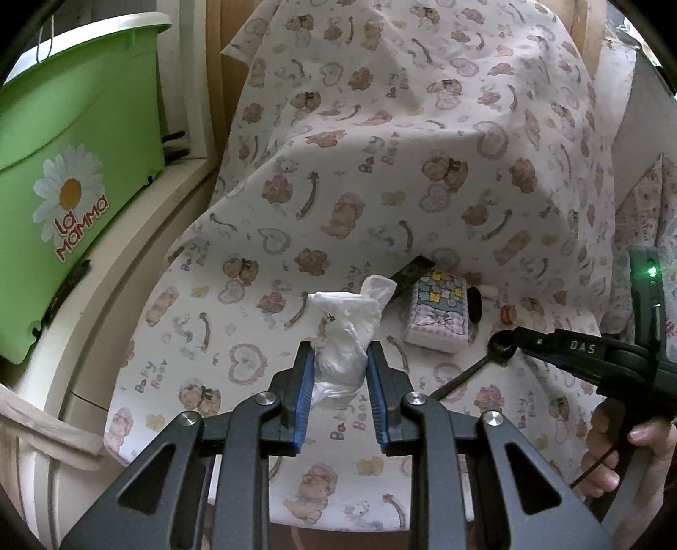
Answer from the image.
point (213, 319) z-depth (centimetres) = 21
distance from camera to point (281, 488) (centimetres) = 13
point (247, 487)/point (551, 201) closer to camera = point (247, 487)
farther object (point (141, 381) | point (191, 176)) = point (191, 176)
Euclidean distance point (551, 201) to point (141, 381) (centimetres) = 40
